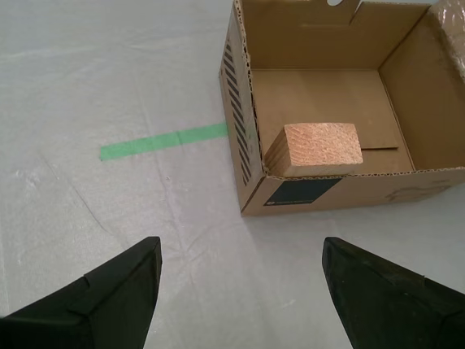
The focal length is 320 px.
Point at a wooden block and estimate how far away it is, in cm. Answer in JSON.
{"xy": [306, 150], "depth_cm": 24.6}
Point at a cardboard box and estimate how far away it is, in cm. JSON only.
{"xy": [375, 67], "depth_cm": 44.2}
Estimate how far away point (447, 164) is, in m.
0.350
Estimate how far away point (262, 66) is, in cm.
42.0
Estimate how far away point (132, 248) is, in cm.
9.5
